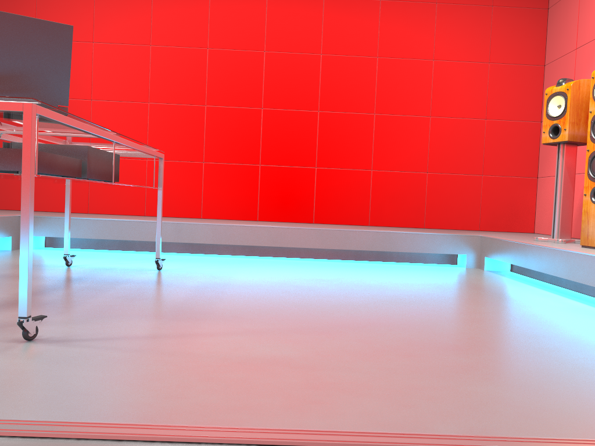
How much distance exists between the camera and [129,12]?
14.8ft

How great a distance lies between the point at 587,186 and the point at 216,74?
307cm

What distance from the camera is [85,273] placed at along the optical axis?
2.76 metres

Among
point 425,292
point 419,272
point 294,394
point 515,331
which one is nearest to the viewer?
point 294,394

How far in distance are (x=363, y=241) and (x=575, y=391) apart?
2.58 m

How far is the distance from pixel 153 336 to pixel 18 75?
94 cm

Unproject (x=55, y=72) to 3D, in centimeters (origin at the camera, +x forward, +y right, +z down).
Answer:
(169, -79, -50)

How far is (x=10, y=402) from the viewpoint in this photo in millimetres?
1049

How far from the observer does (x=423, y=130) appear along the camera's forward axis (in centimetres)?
460

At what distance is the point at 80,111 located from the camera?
4526mm

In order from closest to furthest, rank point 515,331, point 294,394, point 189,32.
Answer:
point 294,394 < point 515,331 < point 189,32

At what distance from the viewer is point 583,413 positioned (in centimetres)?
113

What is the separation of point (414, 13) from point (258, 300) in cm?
341

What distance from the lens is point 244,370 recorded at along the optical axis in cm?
131

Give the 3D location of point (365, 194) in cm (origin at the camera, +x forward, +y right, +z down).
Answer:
(461, 61, -26)

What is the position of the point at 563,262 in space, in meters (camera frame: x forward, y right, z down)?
(2.69, 1.39, 0.21)

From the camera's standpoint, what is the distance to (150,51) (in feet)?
14.8

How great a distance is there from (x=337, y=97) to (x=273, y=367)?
11.7 ft

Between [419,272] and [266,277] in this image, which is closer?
[266,277]

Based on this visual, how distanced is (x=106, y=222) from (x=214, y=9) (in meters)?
2.12

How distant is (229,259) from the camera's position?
3.73 meters

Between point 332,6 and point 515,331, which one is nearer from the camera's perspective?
point 515,331
